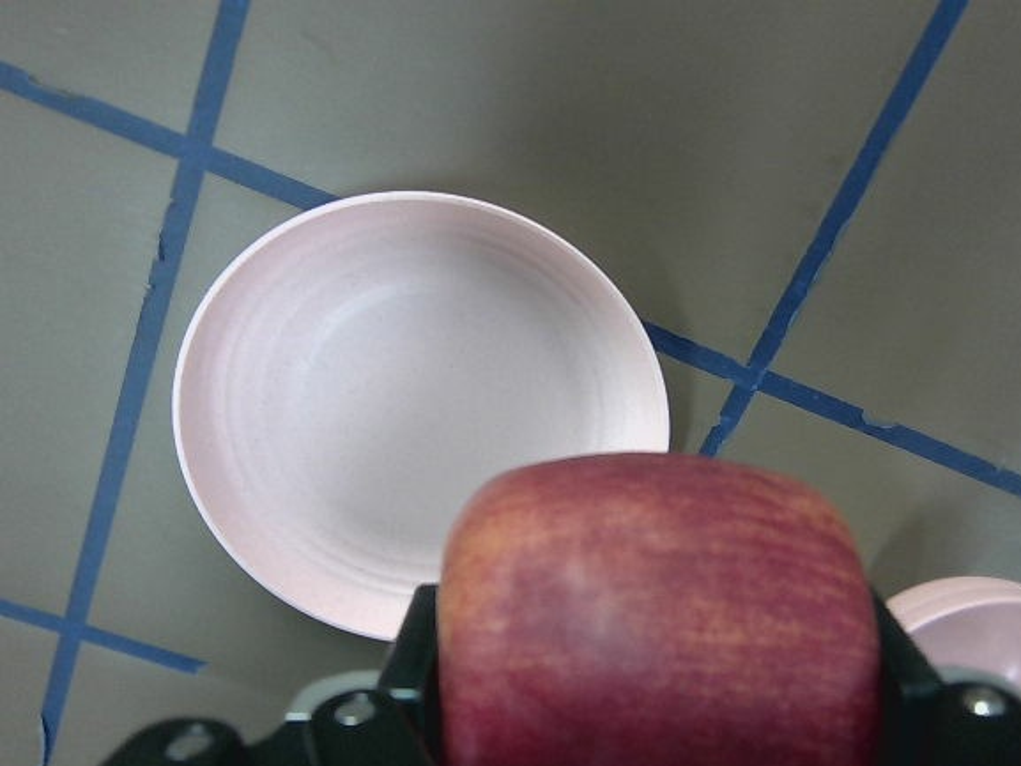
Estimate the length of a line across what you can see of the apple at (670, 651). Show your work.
Physical size ~ 6.5 cm
Edge pixels: (439, 651), (876, 651)
Size in pixels = 876 - 439 = 437 px
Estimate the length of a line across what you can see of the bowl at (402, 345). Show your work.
Physical size ~ 18.8 cm
Edge pixels: (206, 520), (586, 258)
Size in pixels = sqrt((586 - 206)**2 + (520 - 258)**2) = 462 px
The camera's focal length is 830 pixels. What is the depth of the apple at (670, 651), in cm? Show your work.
Distance = focal length * physical size / size in pixels = 830 * 6.5 / 437 = 12.3 cm
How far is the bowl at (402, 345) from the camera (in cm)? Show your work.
Distance = focal length * physical size / size in pixels = 830 * 18.8 / 462 = 33.8 cm
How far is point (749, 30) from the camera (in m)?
0.31
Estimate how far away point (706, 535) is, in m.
0.12
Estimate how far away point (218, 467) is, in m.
0.34
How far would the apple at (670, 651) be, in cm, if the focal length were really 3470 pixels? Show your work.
Distance = focal length * physical size / size in pixels = 3470 * 6.5 / 437 = 51.6 cm
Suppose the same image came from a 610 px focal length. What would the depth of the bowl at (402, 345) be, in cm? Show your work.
Distance = focal length * physical size / size in pixels = 610 * 18.8 / 462 = 24.8 cm
